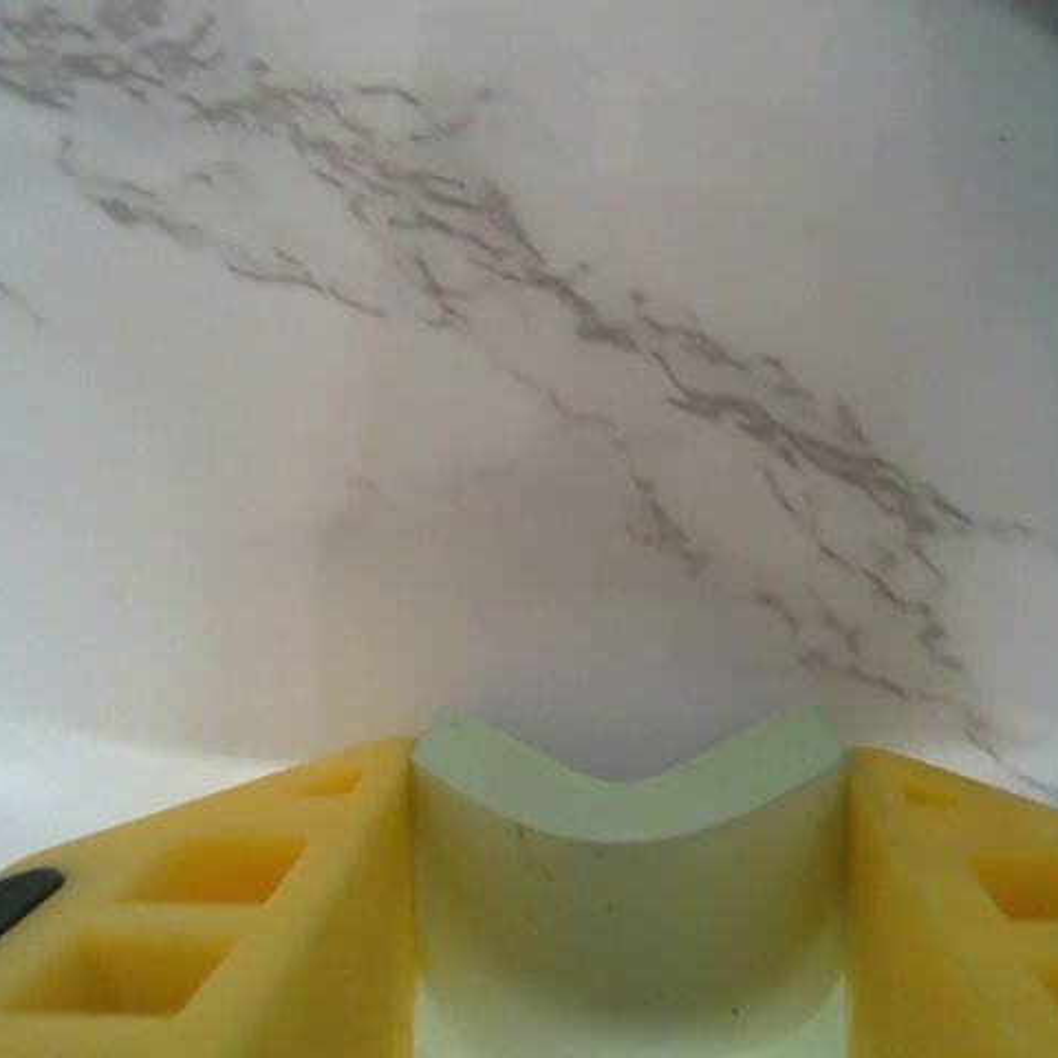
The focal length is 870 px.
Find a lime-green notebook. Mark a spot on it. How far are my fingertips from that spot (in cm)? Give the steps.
Where the fingertips would meet: at (637, 849), depth ≈ 9.3 cm
Lime-green notebook: at (627, 882), depth ≈ 7.9 cm
Ahead = object depth - fingertip depth = 7.9 - 9.3 = -1.4 cm
Right of the fingertips ≈ -0.1 cm
Down from the fingertips ≈ -0.2 cm
Distance = sqrt(ahead^2 + right^2 + down^2) = sqrt((-1.4)^2 + (-0.1)^2 + (-0.2)^2) = 1.4 cm
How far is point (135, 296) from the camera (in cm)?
8.1
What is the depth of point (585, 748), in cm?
9.5
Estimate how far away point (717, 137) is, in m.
0.079
